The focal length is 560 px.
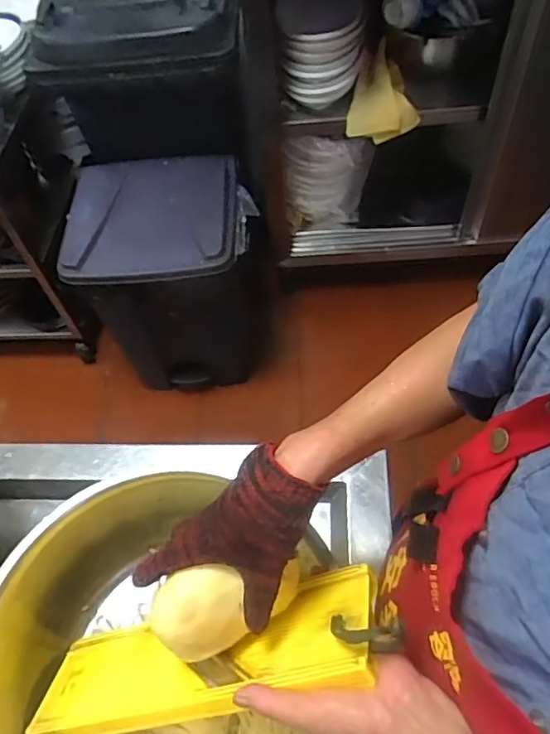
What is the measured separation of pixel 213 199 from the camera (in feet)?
4.340

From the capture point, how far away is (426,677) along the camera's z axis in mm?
404

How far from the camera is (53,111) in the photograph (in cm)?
161.1

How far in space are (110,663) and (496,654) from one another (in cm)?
39.0

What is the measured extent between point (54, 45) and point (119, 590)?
42.99 inches

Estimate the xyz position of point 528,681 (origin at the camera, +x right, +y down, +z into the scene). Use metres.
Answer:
(0.123, 0.153, 0.273)

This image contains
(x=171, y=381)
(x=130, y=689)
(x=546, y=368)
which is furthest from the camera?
(x=171, y=381)

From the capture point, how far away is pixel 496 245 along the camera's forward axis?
1.620m

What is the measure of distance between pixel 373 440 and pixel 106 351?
4.676 ft

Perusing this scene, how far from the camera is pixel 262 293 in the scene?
1674 millimetres

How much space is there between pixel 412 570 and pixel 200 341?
4.004 ft

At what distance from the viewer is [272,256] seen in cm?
168.1

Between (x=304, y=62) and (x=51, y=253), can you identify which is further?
(x=51, y=253)

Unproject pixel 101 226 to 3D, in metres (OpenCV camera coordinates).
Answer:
(-0.394, -0.319, 1.269)

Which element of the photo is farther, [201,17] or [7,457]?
[201,17]

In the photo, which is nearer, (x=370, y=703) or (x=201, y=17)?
(x=370, y=703)

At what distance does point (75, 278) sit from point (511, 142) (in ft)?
3.267

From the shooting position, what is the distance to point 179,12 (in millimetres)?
1114

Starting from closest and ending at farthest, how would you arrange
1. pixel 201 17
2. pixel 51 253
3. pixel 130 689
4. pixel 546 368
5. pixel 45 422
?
pixel 546 368 → pixel 130 689 → pixel 201 17 → pixel 51 253 → pixel 45 422

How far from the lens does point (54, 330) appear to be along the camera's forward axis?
1.641 m

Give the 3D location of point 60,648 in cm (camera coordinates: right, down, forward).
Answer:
(-23.0, 30.2, 60.1)

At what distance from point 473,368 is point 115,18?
115.5 cm

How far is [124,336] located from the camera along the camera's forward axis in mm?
1505
